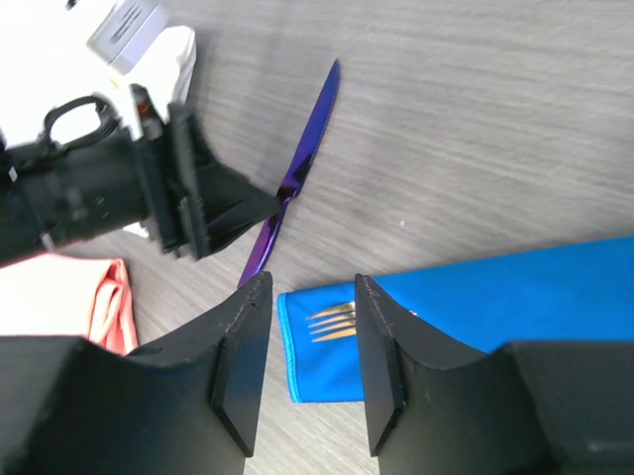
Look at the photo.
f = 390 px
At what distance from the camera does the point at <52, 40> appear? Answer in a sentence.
Relative to the camera, the point at <52, 40> sits at a depth of 546 millimetres.
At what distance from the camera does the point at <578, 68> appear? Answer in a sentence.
Relative to the camera, the point at <578, 68> sits at a depth of 225 millimetres.
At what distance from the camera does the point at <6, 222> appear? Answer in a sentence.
Relative to the camera, the point at <6, 222> sits at a depth of 192 millimetres.
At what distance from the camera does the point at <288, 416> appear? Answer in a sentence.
Relative to the camera, the point at <288, 416> sits at a depth of 323 millimetres.
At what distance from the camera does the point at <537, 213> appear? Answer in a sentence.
Relative to the camera, the point at <537, 213> sits at a depth of 233 millimetres.
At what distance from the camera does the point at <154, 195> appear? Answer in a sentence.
Relative to the camera, the point at <154, 195> sits at a depth of 226 millimetres.
